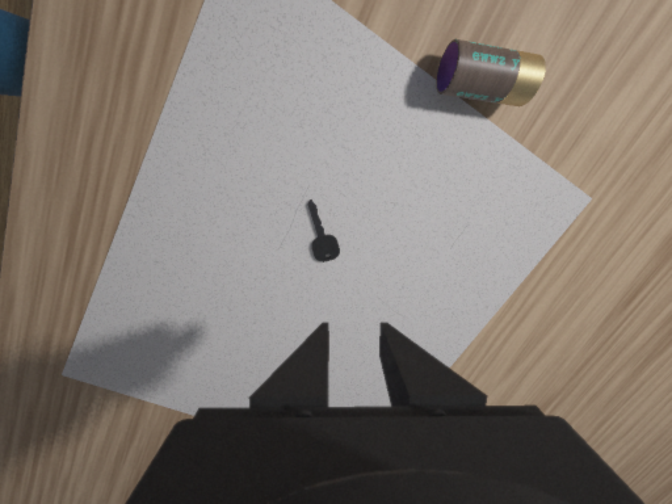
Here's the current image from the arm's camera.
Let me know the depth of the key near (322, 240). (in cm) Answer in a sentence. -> From where the picture was taken, the key near (322, 240) is about 27.1 centimetres away.
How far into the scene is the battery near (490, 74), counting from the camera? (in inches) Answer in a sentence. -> Looking through the camera, the battery near (490, 74) is about 8.2 inches away.
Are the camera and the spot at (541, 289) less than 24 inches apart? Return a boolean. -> True
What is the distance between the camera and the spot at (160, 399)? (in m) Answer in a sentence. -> The distance from the camera to the spot at (160, 399) is 0.320 metres.
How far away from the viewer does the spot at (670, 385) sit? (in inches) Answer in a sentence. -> The distance from the camera to the spot at (670, 385) is 15.5 inches.
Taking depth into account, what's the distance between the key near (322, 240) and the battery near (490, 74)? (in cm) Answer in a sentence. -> The straight-line distance between the key near (322, 240) and the battery near (490, 74) is 16.6 centimetres.
